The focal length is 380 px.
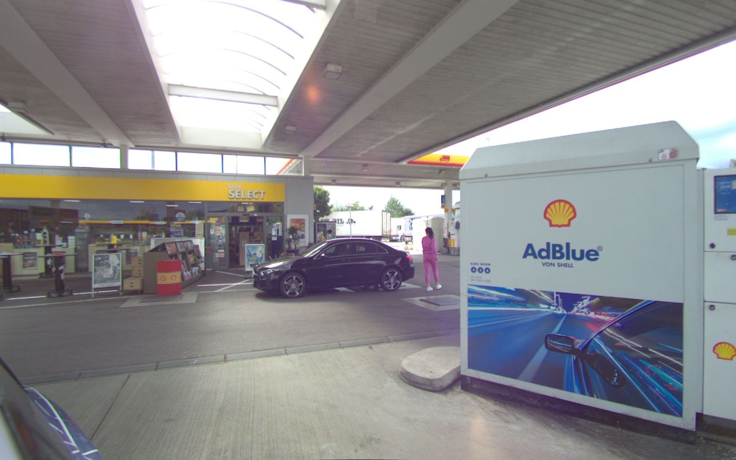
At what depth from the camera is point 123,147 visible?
14.8 m

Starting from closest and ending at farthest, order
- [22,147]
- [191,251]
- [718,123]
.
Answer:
1. [718,123]
2. [191,251]
3. [22,147]

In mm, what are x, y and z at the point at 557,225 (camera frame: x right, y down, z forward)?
(1618, -27, 3172)

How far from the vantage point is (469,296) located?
9515 mm

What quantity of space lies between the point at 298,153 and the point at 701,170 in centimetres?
1553

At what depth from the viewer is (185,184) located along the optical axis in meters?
15.4

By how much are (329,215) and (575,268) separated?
43.0 metres

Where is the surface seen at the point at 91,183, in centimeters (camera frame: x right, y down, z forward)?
(-1014, -165, 1429)

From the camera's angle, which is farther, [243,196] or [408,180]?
[408,180]

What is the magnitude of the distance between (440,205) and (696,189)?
2358 cm

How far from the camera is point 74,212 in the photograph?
63.6ft

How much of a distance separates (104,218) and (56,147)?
29.9 feet

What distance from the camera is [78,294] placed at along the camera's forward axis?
10.7 meters

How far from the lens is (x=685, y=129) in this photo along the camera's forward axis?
8.70 ft

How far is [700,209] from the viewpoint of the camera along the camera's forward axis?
2.62 m

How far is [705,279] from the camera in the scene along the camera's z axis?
2601 mm

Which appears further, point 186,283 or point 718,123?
point 186,283

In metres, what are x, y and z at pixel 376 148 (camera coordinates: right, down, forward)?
(0.61, -3.34, 16.38)

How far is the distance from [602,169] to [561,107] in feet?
1.91

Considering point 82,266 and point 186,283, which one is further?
point 82,266

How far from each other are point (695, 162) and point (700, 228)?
0.44m

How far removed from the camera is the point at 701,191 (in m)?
2.62

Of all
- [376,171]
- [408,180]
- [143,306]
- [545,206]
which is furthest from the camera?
[408,180]
